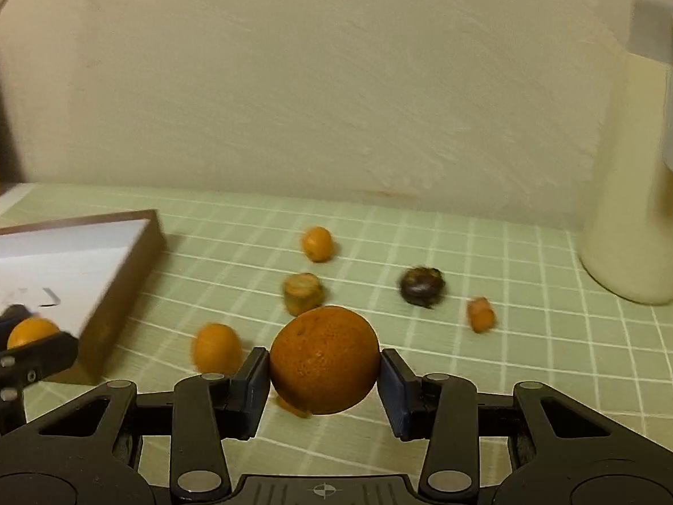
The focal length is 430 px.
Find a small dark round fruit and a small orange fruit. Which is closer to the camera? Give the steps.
Small dark round fruit: at (421, 287), depth ≈ 34.5 cm
Small orange fruit: at (317, 243), depth ≈ 40.5 cm
Compare the depths: 34.5 < 40.5
Closer to the camera: small dark round fruit
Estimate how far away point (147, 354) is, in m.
0.326
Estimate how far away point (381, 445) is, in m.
0.248
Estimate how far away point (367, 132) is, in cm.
47.8
